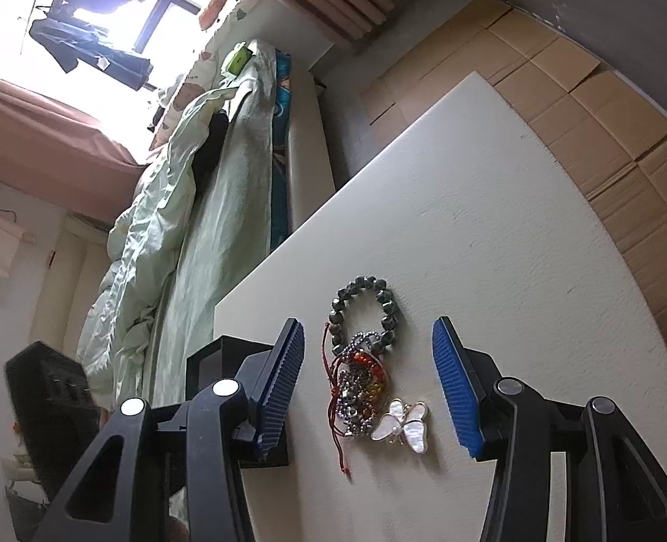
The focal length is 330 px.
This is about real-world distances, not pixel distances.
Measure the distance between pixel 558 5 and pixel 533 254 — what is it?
0.797 meters

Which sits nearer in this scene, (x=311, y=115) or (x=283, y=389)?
(x=283, y=389)

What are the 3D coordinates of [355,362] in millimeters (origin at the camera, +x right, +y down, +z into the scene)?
(14, 61, 214)

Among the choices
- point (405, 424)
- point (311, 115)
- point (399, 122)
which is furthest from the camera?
point (311, 115)

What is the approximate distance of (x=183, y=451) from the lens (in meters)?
0.071

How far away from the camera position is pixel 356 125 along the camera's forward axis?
3.817 ft

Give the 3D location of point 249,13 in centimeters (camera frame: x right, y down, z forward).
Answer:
(-44.9, -122.1, 119.8)

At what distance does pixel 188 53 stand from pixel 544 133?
2.436 metres

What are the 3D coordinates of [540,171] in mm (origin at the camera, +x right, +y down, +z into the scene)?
(113, -53, 150)

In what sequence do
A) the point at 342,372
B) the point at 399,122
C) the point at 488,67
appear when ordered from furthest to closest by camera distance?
the point at 399,122
the point at 488,67
the point at 342,372

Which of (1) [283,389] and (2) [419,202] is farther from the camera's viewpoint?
(2) [419,202]

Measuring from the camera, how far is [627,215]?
0.403 m

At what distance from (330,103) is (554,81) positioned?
3.478ft

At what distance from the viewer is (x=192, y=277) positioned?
617 mm

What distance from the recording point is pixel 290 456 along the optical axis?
0.252 meters

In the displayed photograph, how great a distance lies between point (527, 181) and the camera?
156 millimetres

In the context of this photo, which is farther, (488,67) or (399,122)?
(399,122)

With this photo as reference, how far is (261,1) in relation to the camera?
1.149 meters

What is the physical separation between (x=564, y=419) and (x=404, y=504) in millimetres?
142

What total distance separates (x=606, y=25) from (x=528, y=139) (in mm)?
596

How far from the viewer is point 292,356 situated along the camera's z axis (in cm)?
10.7

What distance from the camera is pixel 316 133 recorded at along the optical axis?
1.072 m

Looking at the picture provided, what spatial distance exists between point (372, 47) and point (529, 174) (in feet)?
4.872
